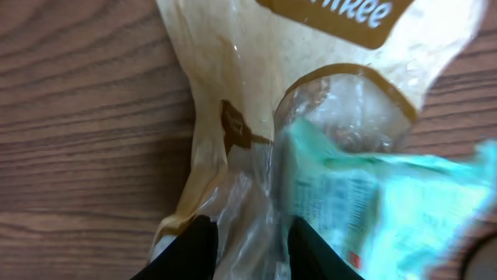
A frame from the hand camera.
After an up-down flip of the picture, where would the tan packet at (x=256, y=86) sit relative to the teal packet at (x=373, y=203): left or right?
left
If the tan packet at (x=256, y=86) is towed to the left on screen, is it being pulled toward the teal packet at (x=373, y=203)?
no
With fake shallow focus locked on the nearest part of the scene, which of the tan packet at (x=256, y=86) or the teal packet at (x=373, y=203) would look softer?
the tan packet
